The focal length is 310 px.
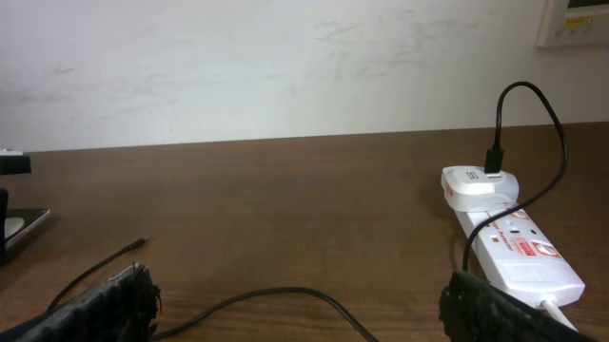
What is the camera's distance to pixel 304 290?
30.0cm

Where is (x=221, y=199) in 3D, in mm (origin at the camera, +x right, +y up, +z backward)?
(-119, -45, -457)

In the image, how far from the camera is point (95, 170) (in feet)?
1.946

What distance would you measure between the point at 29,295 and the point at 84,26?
0.482 meters

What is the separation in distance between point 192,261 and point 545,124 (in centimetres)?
65.6

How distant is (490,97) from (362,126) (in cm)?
23.9

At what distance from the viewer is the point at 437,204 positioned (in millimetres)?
398

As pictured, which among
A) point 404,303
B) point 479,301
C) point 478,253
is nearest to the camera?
point 479,301

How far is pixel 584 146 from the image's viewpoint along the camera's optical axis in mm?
493

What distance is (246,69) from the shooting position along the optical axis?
582mm

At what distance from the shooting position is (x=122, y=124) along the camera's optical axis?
0.660 meters

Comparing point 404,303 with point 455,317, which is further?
point 404,303

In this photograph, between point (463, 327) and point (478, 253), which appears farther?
point (478, 253)

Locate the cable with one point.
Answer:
[284,290]

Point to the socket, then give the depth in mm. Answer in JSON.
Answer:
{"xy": [520, 252], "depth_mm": 280}

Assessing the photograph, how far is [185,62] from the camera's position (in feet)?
1.915

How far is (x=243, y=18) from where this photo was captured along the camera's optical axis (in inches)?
21.21

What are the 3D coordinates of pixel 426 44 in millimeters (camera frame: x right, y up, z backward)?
(217, 219, -533)

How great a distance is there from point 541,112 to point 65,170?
3.038 feet
